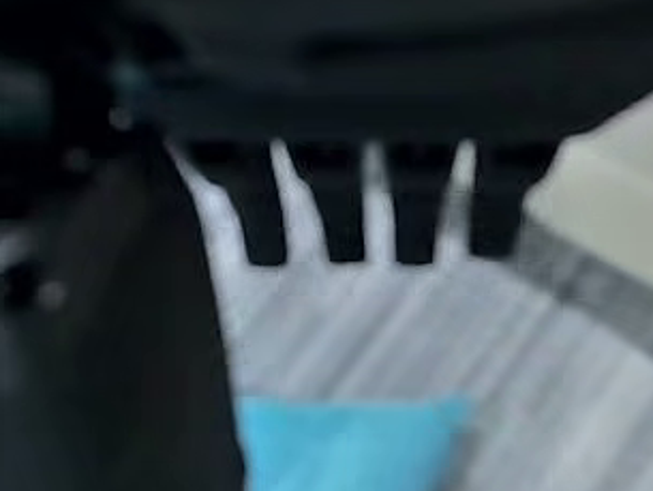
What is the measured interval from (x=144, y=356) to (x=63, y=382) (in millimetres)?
11

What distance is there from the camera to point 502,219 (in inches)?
4.08

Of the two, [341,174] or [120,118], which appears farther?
[341,174]

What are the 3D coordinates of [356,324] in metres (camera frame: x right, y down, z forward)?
(0.030, 0.078, 0.629)

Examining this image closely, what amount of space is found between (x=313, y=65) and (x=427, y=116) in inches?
0.56

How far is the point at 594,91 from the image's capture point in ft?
0.224

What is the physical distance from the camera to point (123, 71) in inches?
2.70

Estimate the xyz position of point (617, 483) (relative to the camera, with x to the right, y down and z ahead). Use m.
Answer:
(0.241, 0.197, 0.499)

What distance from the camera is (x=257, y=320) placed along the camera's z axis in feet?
2.183

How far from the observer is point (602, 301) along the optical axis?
0.560m

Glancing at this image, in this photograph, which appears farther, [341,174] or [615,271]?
[615,271]

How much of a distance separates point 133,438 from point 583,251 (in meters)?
0.569

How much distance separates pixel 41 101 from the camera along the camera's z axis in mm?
67

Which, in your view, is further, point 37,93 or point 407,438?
point 407,438

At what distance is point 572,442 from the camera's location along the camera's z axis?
522 millimetres

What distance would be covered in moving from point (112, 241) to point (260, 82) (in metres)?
0.023

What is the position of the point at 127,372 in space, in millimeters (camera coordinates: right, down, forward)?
(-22, 15, 77)

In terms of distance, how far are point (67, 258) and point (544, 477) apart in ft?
1.750

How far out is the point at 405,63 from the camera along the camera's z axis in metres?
0.066

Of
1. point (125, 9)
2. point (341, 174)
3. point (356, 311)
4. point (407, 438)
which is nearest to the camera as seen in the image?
point (125, 9)

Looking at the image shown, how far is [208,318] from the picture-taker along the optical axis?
0.090m

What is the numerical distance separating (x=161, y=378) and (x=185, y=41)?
0.040 meters

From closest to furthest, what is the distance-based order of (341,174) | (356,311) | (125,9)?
1. (125,9)
2. (341,174)
3. (356,311)
